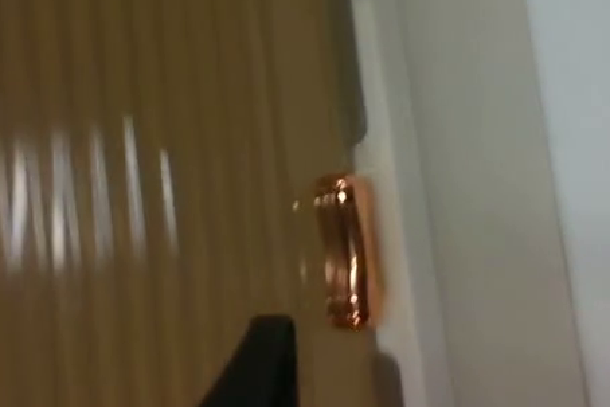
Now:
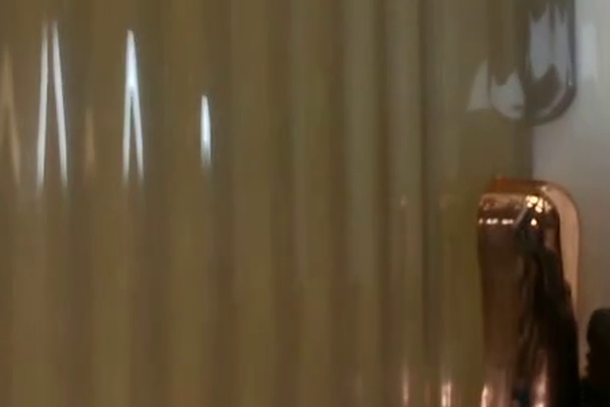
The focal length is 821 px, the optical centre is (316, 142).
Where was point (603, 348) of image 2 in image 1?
on the gripper
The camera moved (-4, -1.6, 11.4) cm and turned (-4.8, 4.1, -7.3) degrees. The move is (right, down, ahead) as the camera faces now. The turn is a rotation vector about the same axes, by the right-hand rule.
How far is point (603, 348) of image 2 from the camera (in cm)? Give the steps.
In image 1: it moves with the camera, so can't triangulate
Depth by eye ≈ 10.9 cm
